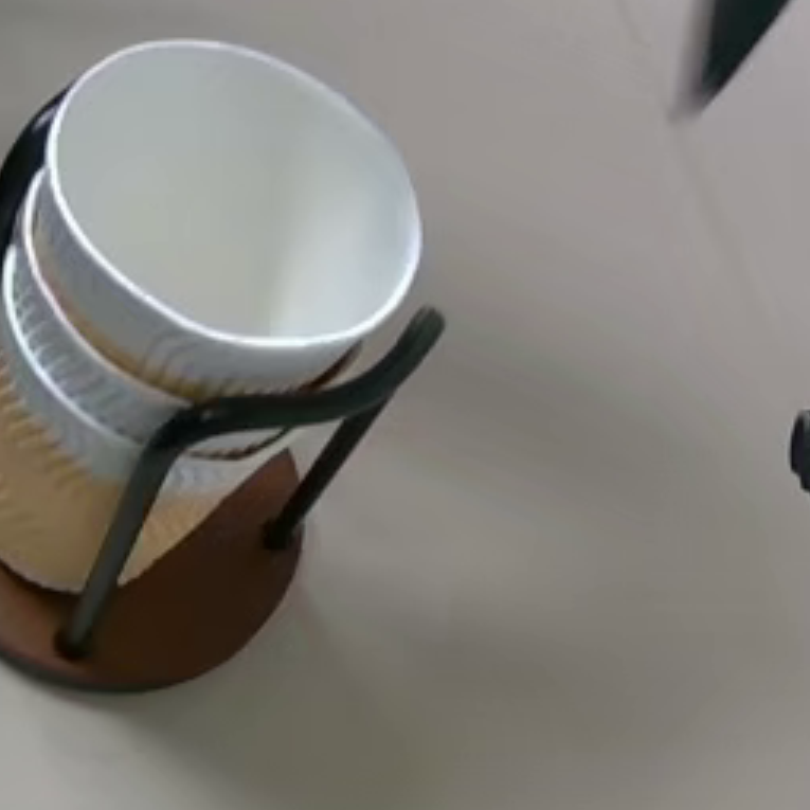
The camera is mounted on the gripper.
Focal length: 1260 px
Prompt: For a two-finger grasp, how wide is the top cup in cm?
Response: 6.8cm

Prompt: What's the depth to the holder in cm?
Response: 31.6cm

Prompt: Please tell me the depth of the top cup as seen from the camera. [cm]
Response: 25.6cm

